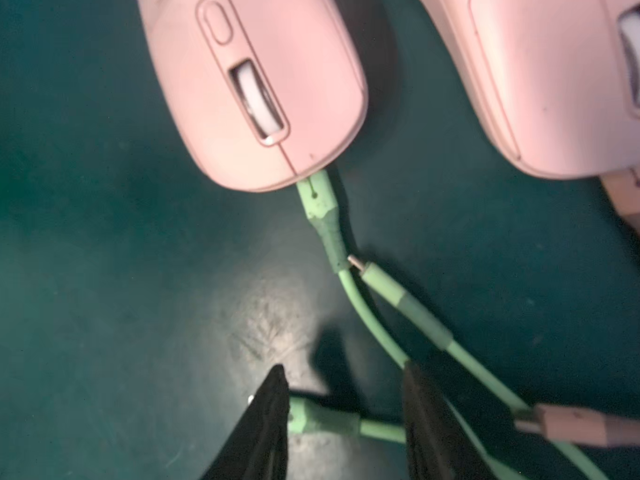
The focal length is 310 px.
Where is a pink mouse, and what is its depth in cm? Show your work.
Position in the image: (258, 69)
Endpoints: (160, 83), (341, 18)
Apparent size = sqrt((341 - 160)**2 + (83 - 18)**2) = 192 px
Real size ~ 5.5 cm
Distance from the camera = focal length * real size / apparent size = 310 * 5.5 / 192 = 8.9 cm
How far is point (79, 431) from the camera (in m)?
0.129
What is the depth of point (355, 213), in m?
0.110
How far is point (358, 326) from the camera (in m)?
0.107
